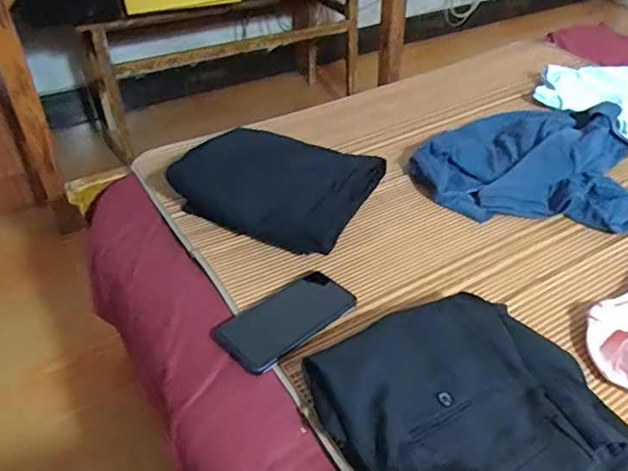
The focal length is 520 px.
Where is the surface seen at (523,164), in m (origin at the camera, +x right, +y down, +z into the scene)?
(0.321, -0.109, 0.805)

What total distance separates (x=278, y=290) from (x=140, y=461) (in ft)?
1.94

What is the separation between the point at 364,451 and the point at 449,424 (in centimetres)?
9.0

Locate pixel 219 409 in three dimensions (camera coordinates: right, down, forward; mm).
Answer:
(-95, 177, 529)

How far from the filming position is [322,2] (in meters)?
1.64

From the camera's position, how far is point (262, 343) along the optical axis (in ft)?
1.86

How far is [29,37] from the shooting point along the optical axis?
5.158ft

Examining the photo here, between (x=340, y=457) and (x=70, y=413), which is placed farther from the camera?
(x=70, y=413)

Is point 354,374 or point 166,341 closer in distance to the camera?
point 354,374

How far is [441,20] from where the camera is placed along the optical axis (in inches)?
88.48

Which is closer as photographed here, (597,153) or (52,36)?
(597,153)

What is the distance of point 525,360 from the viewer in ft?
1.75

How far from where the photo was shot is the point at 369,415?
0.47 m

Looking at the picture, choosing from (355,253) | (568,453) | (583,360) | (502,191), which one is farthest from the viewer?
(502,191)

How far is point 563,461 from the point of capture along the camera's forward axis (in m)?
0.47

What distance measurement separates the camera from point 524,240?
2.361 ft

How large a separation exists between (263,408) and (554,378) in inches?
11.50

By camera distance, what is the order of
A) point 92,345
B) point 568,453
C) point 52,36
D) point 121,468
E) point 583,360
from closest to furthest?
point 568,453
point 583,360
point 121,468
point 92,345
point 52,36

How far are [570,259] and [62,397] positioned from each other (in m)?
0.97

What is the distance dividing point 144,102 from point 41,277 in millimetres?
946

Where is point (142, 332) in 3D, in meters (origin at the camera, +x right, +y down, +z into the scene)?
(-0.207, 0.117, 0.629)

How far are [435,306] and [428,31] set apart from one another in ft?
6.51

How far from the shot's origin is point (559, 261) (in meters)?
0.69
